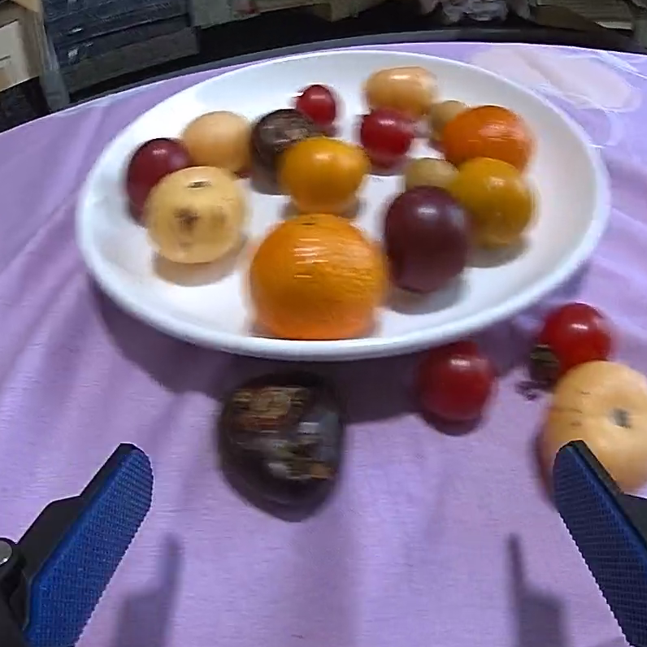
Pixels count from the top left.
(1) Planning a pinch grasp: is the dark brown fruit located at (280, 433) narrower than the 6 cm finger gap?
Solution: Yes.
(2) Estimate how far from the lens the pale orange fruit located at (604, 423) is. Give it in cm.
Solution: 13.4
